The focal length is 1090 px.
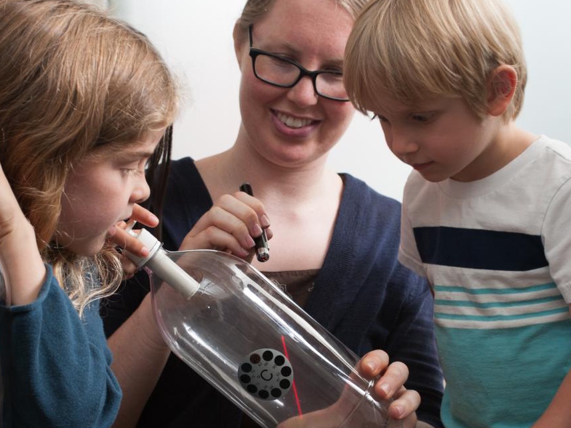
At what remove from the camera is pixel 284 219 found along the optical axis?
1734 millimetres

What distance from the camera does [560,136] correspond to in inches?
94.2

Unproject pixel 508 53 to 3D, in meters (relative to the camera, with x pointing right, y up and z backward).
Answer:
(0.27, 0.19, -1.31)

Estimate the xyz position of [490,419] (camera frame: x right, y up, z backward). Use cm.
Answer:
(25, -25, -133)

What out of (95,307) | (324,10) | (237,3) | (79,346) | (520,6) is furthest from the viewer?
(237,3)

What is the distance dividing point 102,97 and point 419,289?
2.39ft

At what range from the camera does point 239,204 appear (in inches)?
53.3

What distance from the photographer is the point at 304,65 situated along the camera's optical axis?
159 cm

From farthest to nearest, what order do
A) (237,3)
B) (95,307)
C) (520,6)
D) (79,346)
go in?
(237,3) → (520,6) → (95,307) → (79,346)

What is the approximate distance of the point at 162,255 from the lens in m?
1.09

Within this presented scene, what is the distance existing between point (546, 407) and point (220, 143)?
1987 millimetres

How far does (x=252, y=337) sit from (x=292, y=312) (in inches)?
3.3

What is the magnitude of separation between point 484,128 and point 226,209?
0.33 metres

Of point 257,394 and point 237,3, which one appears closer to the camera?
point 257,394

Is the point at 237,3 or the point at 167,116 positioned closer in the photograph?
the point at 167,116

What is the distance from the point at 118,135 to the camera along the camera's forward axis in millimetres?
1159

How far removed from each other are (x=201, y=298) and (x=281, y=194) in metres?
0.61

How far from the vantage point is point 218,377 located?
1.21 m

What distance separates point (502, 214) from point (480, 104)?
14cm

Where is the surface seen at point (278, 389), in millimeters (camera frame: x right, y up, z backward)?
(-7, -179, -1110)

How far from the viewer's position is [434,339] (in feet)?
5.53

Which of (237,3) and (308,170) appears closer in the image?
(308,170)

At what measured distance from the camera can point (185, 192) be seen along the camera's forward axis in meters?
1.74
